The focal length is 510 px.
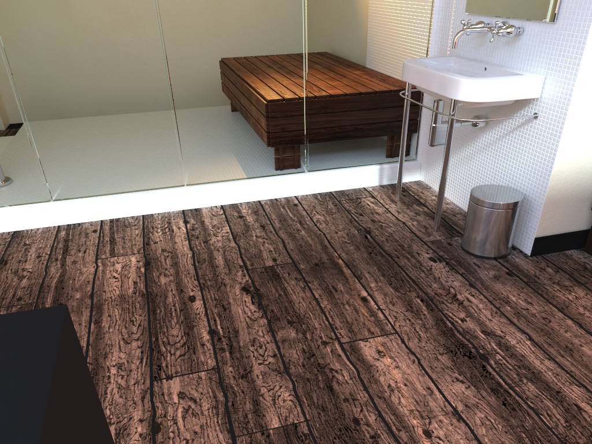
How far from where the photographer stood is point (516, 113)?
222cm

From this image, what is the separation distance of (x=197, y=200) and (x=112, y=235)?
0.49 meters

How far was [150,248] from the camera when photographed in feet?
7.95

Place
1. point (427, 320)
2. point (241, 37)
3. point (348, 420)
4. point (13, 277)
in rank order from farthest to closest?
point (241, 37) > point (13, 277) > point (427, 320) > point (348, 420)

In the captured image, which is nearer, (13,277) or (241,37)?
(13,277)

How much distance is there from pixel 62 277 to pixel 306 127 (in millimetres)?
1465

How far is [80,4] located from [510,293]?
2.19m

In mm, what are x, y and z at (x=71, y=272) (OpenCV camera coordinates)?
(-984, 132, 2243)

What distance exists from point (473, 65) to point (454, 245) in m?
0.84

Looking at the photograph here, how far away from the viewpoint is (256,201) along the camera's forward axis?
114 inches

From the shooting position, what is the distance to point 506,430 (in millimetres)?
1444

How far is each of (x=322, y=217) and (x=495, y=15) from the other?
1215mm

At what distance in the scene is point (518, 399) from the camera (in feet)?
5.05

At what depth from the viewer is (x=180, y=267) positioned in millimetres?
2258

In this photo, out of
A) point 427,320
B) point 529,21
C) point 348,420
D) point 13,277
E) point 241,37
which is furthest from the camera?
point 241,37

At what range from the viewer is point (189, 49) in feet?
8.04

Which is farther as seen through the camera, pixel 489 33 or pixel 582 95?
pixel 489 33

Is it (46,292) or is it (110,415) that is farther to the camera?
(46,292)

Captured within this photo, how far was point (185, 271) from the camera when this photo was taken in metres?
2.23

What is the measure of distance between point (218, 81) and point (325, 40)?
1.90 ft

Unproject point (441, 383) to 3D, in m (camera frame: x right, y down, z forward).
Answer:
(0.46, 0.44, 1.61)

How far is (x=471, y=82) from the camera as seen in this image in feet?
6.51

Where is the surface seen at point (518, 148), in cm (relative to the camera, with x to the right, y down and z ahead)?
(97, -41, 223)
